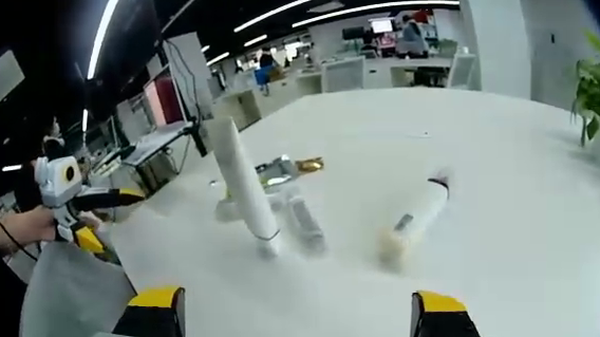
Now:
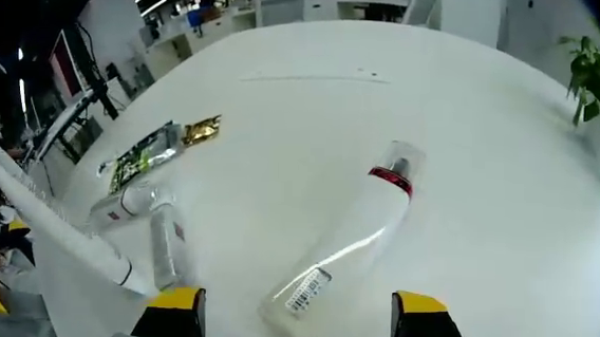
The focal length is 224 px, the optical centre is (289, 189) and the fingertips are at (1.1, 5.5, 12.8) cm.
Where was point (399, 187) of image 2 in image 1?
[441, 185]
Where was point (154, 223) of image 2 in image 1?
[297, 207]
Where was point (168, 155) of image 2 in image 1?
[284, 179]
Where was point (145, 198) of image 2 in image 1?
[275, 199]
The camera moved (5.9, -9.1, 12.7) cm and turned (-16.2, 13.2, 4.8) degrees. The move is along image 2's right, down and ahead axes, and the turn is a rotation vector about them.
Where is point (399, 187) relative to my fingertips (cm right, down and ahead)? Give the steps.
In image 1: (441, 185)
Lens distortion: large, but it mostly cancels out here
With the camera's turn undone = (441, 185) rotated by (16.2, -13.2, -4.8) degrees = (377, 114)
Shift in y = 114 - 187 = -73 px
Pixels from centre = 114 - 189 = -75 px
Depth = (focal length · move down - pixels from centre · move ahead) / shift = (224 · (-9.1) - (-75) · 12.7) / (-73) = (-2038.4 - (-952.5)) / (-73) = -1085.9 / (-73) = 14.9 cm
Right of the camera ≈ 8.1 cm
Down from the camera ≈ -0.2 cm
From the fingertips = (right, down, depth) - fingertips = (8.1, -0.2, 14.9) - (1.1, 5.5, 12.8) = (7.0, -5.7, 2.1) cm
Between the fingers? no
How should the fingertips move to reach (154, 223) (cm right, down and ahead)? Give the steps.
In image 1: (297, 207)
Lens distortion: too large to triangulate
Depth ≈ 17.6 cm
Right of the camera ≈ -12.3 cm
Down from the camera ≈ 3.1 cm
From the fingertips = (right, down, depth) - fingertips = (-12.3, 3.1, 17.6) - (1.1, 5.5, 12.8) = (-13.4, -2.4, 4.8) cm
Between the fingers? no
